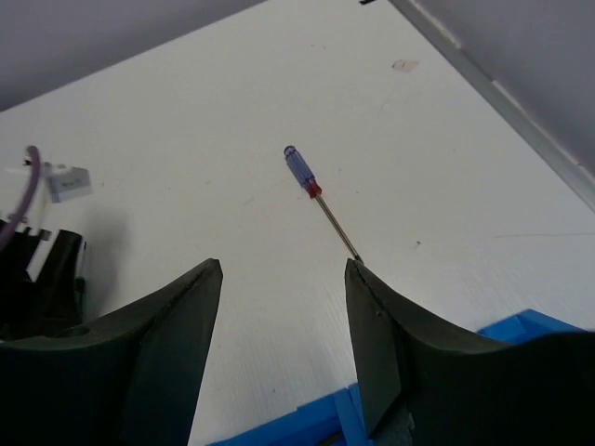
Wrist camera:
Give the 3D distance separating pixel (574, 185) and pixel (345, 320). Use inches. 10.8 inches
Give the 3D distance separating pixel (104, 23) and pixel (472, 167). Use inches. 24.0 inches
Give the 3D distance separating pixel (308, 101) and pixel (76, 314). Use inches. 14.6 inches
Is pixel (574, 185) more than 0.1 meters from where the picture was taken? yes
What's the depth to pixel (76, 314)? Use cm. 35.1 centimeters
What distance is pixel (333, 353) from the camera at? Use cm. 33.5 centimeters
